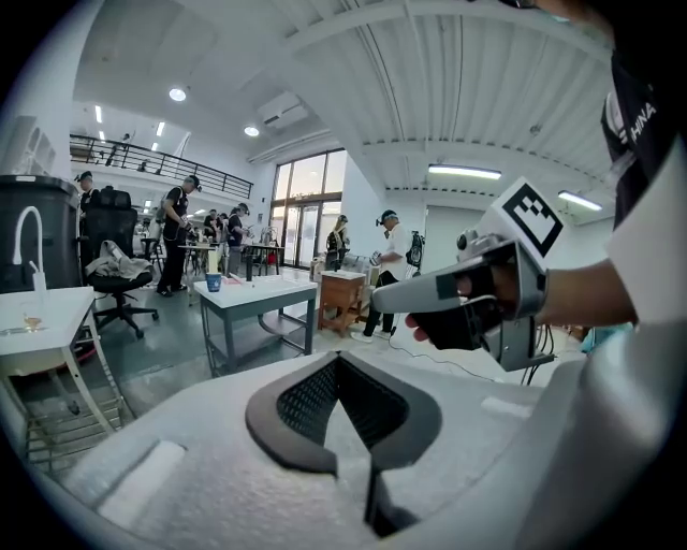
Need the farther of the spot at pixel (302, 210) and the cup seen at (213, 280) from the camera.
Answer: the spot at pixel (302, 210)
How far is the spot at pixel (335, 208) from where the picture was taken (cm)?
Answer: 499.3cm
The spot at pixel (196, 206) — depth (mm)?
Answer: 4204mm
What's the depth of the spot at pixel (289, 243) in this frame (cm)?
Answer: 575.7cm
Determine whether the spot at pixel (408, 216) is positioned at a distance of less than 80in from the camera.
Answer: no
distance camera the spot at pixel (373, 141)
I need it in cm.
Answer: 212.7cm
